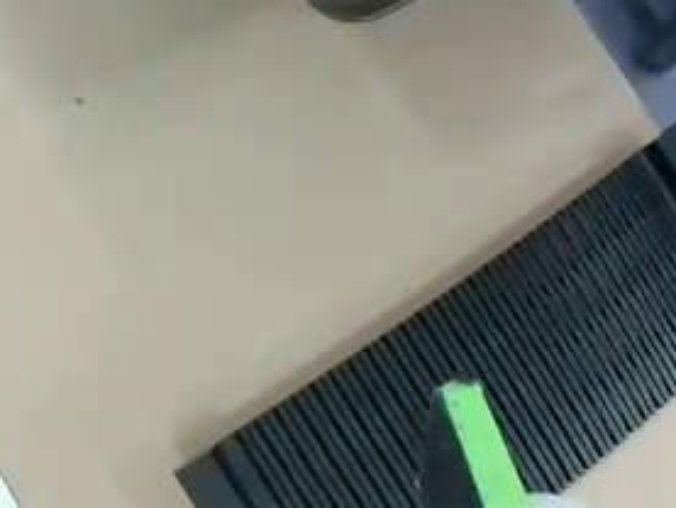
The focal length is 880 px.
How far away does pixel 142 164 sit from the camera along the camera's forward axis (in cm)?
63.8

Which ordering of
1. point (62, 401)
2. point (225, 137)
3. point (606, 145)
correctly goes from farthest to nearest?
point (606, 145) > point (225, 137) > point (62, 401)

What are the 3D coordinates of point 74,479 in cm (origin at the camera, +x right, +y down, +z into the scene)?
(-18.4, 16.6, 59.4)

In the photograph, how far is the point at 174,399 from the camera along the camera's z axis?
2.023 feet

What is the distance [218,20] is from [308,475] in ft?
1.16

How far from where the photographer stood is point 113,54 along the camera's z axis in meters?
0.65

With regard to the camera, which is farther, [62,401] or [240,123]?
[240,123]

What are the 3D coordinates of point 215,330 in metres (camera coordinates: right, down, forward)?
(-0.088, 0.057, 0.629)

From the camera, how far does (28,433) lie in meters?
0.59

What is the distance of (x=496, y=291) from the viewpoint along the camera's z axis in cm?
65.3

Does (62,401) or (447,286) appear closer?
(62,401)

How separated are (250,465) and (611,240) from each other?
0.33 m

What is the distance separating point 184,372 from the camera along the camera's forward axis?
62.1 centimetres

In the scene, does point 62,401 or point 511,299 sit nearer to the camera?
point 62,401

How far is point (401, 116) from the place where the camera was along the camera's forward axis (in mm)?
682

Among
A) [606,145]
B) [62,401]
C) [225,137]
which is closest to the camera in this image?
[62,401]

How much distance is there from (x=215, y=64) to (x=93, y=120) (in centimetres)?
10.5

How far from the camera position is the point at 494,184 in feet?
2.25

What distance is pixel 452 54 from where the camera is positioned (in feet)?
2.29

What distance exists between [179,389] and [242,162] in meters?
0.18

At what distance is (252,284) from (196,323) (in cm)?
5.0

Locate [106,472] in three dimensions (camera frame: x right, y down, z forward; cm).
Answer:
(-16.2, 16.0, 60.0)

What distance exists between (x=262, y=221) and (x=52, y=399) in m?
0.20
